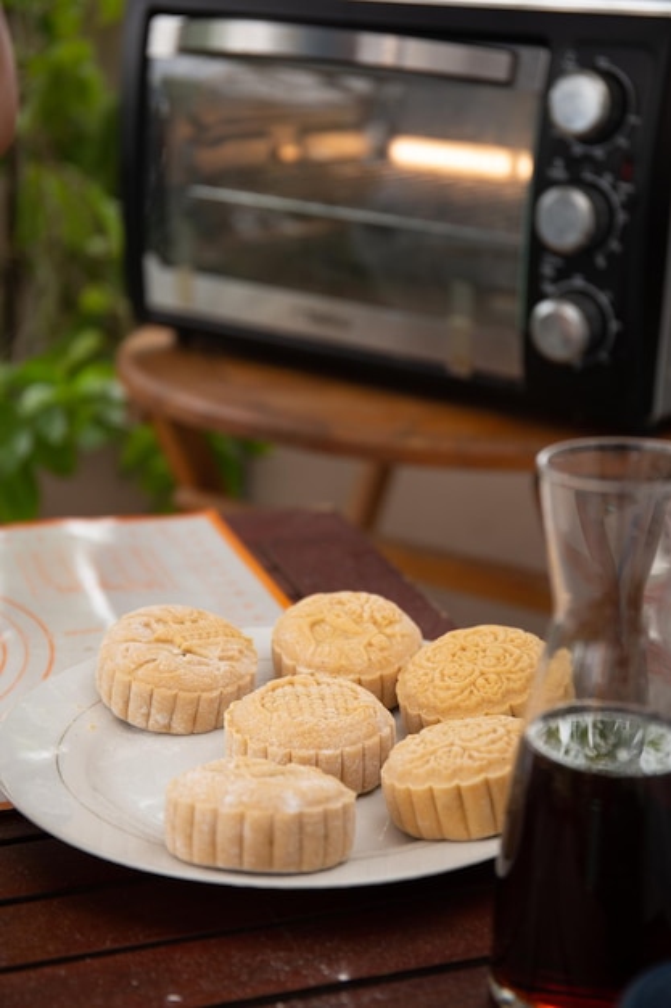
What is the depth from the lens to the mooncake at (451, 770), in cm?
93.2
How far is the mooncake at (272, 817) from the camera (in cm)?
91.1
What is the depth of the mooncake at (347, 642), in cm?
105.9
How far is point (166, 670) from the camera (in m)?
1.024
